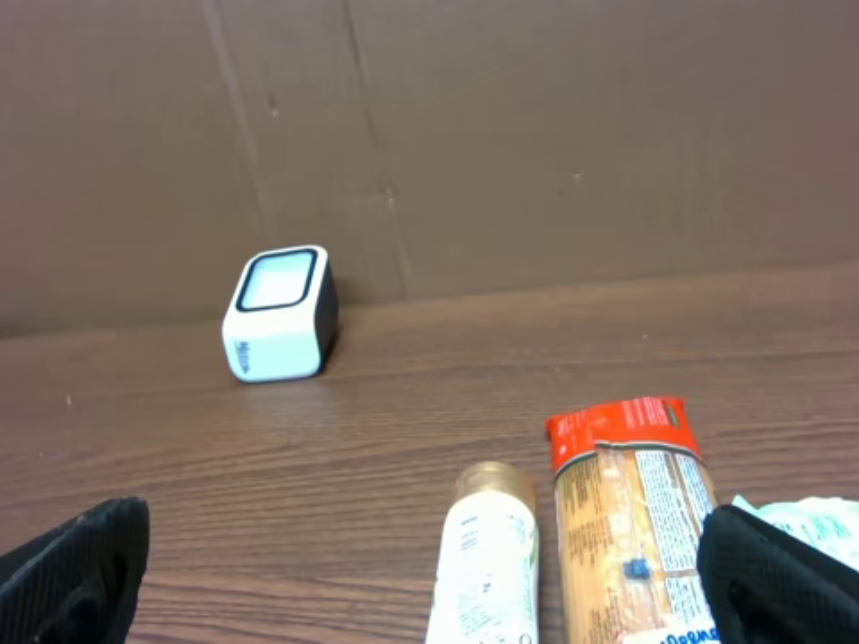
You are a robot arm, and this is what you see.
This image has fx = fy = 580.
Project the fingertip-to-white barcode scanner vector onto the approach axis: how long is it? Use mm. No need to be exact.
403 mm.

Project the fingertip-to-gold cap vector onto the approach axis: how long is it? Use mm. No need to be exact.
172 mm.

Project the fingertip-to-white tube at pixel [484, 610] vector onto the approach axis: how long is it? Use mm. No need to be exact.
95 mm.

With respect to the gripper, is the white tube located on the left or on the right?
Right.

Would you say the gold cap is left or right of the gripper?
Right.

Is the gripper more to the left than the white barcode scanner is? (Y/N)
N.

In the tool frame, what's the up-or-down component of the offset to the white tube from the tool axis? Use mm. No need to be exact.
Down by 136 mm.

